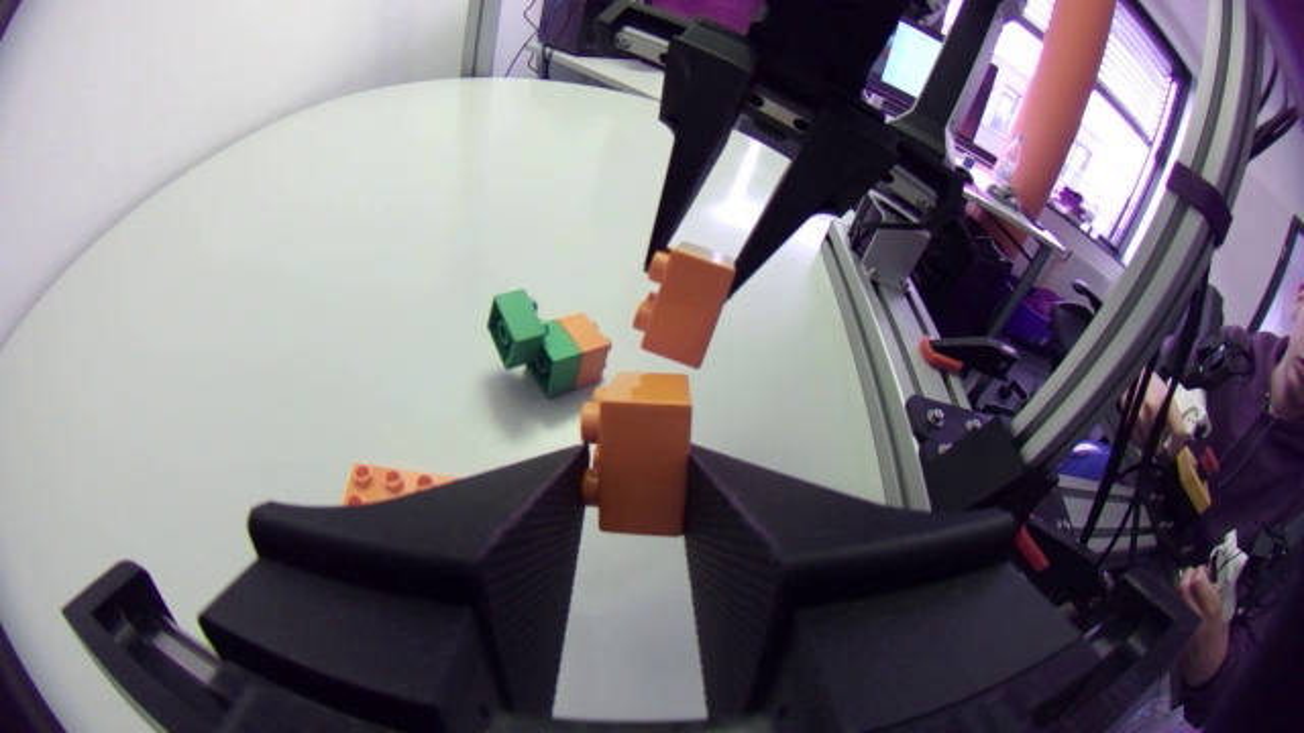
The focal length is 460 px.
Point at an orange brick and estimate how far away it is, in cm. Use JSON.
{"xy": [677, 316], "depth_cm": 13.5}
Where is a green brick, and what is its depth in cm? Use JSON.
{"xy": [514, 318], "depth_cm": 25.3}
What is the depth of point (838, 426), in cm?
29.6
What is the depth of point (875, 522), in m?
0.05
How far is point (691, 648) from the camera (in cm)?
17.4
